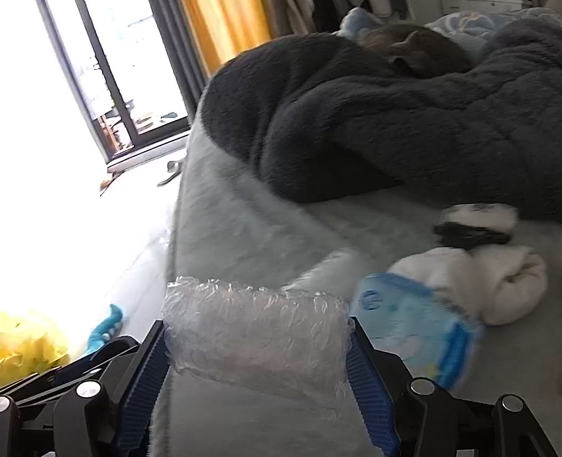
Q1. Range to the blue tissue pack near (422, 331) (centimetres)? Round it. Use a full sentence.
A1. The estimated depth of the blue tissue pack near (422, 331) from the camera is 15 cm.

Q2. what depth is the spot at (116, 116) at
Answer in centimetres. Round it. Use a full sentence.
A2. The photo places the spot at (116, 116) at a depth of 209 cm.

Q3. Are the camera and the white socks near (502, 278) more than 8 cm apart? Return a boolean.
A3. true

